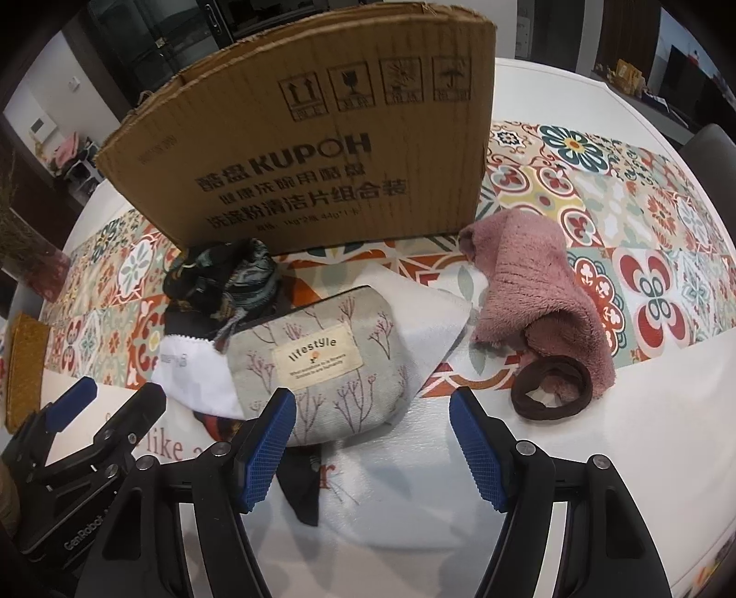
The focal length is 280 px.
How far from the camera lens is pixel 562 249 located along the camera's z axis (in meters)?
0.132

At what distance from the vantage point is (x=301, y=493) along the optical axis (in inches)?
5.83

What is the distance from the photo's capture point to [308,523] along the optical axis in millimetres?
141

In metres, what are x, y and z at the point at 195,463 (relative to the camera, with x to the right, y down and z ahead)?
(-0.052, 0.044, 0.064)

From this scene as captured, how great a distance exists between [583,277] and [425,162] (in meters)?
0.147

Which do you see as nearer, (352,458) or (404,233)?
(352,458)

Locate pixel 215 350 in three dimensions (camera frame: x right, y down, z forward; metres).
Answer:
(-0.099, 0.021, 0.159)

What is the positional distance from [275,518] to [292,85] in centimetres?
24.1

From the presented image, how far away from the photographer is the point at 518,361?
160 millimetres

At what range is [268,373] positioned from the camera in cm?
15.3

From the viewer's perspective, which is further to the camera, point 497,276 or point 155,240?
point 155,240

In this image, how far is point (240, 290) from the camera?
0.162 meters

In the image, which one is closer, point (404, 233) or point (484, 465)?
point (484, 465)

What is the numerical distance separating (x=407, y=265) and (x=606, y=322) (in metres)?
0.158

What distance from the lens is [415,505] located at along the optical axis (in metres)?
0.139

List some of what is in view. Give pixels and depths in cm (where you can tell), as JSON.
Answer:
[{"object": "box", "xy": [318, 152], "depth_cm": 12.6}, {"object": "counter", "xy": [659, 445]}]

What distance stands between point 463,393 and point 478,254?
0.365ft

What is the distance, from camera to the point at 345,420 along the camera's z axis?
5.36 inches
